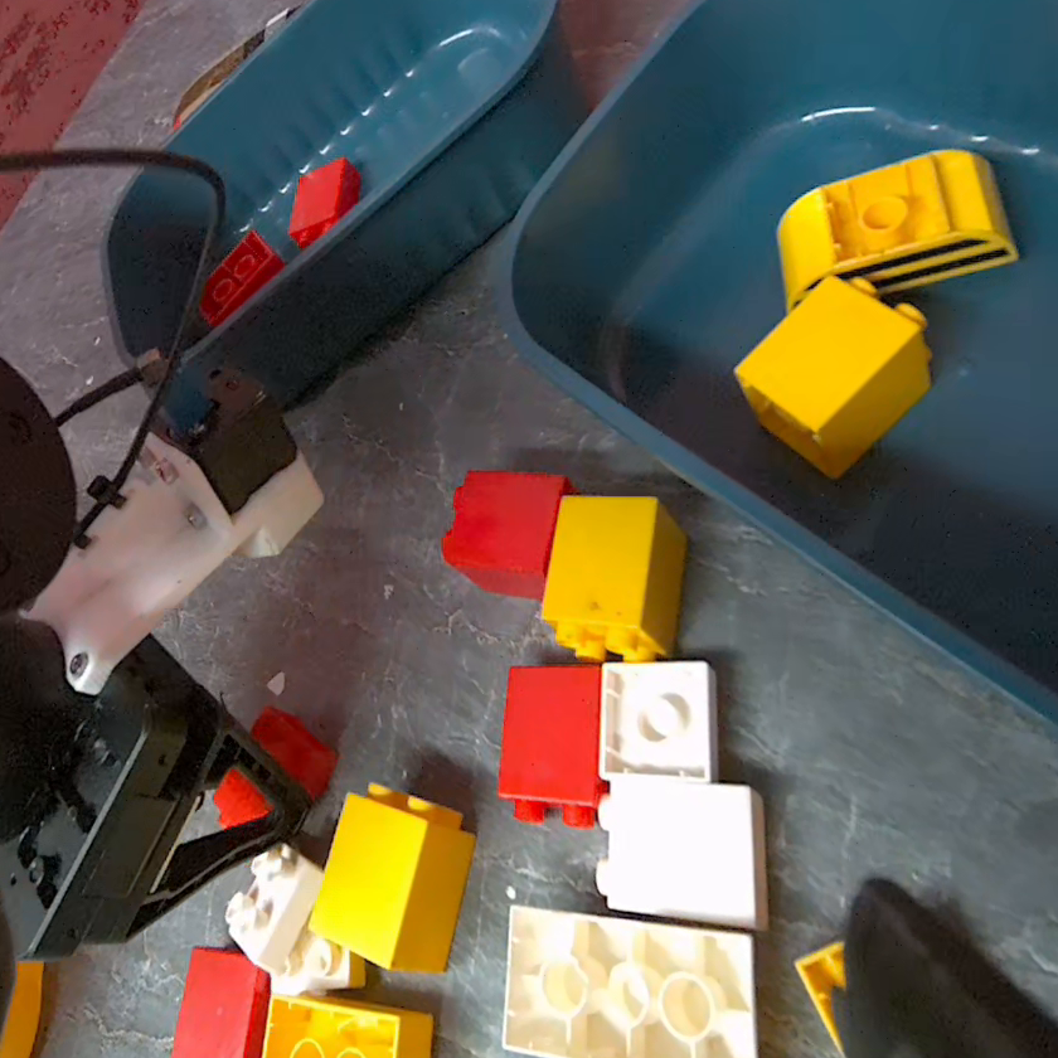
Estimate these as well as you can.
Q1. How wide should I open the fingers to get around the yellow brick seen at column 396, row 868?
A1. 43 millimeters

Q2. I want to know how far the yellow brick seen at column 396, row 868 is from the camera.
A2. 250 millimeters

